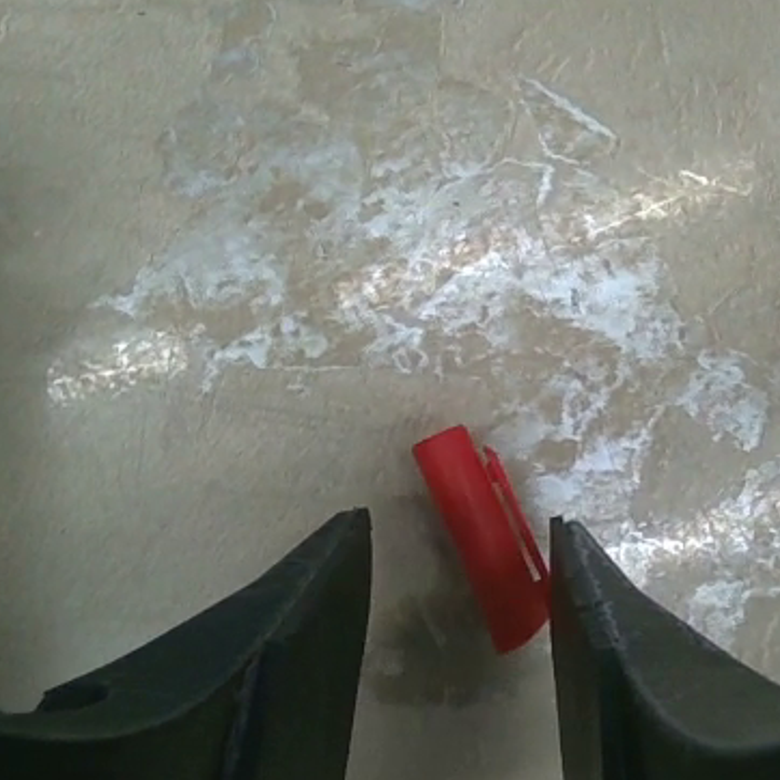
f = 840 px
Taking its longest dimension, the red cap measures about 43 millimeters.
